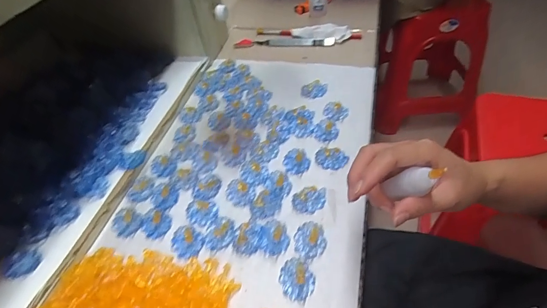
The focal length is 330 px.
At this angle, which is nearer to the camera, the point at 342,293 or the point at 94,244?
the point at 342,293

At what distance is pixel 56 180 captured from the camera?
0.365m

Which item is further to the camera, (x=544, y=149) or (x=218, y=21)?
(x=544, y=149)

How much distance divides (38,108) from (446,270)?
0.531 metres

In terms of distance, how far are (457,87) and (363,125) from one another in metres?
1.287

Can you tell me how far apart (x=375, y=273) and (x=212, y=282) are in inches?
8.65

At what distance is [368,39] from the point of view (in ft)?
1.883

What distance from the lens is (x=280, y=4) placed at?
671 mm

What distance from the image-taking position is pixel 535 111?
0.761m

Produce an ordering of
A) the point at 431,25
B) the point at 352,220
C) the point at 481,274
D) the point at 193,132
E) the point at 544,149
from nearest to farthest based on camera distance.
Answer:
the point at 352,220
the point at 481,274
the point at 193,132
the point at 544,149
the point at 431,25

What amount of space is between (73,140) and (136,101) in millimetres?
103

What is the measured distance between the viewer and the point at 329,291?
0.298 metres

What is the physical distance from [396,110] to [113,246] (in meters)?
1.173

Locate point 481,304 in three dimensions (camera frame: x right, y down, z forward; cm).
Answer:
(22.3, 16.2, 35.8)

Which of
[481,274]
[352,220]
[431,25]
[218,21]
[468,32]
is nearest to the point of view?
[352,220]

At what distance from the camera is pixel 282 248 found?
1.075 feet

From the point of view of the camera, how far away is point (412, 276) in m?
0.411

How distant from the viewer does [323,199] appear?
0.363m

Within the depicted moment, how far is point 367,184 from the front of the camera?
250mm

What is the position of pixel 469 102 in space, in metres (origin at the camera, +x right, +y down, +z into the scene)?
(0.740, -0.194, 1.262)

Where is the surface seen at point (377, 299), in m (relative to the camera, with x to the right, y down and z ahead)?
(0.124, 0.175, 0.400)

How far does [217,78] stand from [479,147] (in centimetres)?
64.9

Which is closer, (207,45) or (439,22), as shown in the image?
(207,45)
